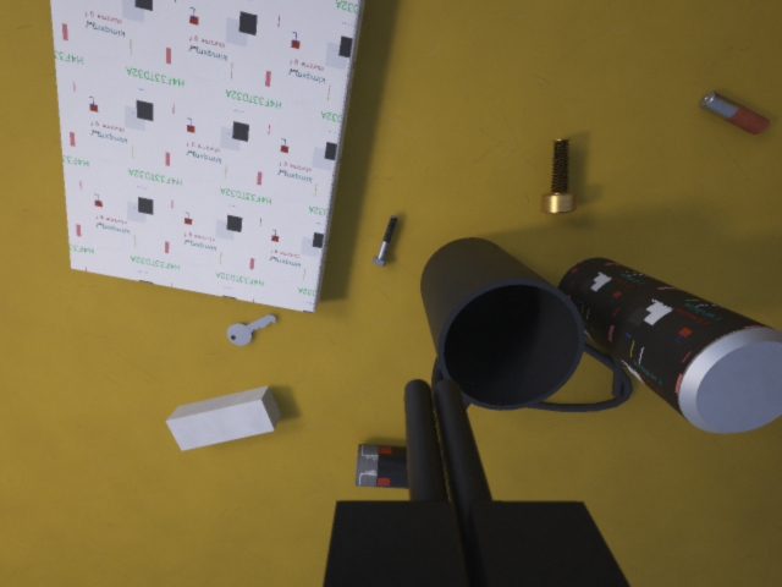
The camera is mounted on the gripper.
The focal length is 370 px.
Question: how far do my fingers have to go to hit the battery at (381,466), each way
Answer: Left by 1.7 cm, down by 18.4 cm, forward by 15.8 cm

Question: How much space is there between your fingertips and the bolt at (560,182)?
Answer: 20.9 cm

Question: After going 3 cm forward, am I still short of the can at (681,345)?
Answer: Yes

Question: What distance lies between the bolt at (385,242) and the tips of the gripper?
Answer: 18.4 cm

